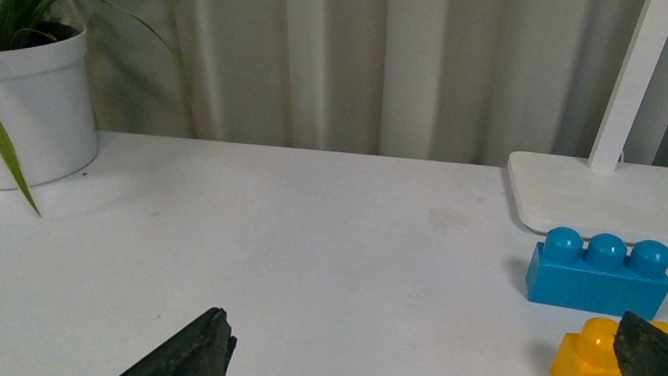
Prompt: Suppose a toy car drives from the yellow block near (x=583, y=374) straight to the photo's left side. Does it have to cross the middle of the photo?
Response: yes

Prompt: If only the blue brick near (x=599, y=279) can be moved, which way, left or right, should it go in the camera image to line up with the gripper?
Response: left

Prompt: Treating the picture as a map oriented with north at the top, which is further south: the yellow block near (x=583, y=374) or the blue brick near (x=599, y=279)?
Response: the yellow block

